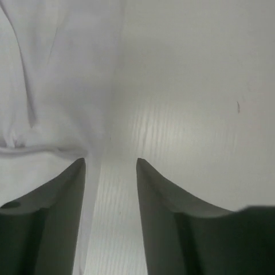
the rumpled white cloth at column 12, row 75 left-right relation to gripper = Left
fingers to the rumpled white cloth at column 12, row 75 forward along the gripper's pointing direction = 14.1 cm
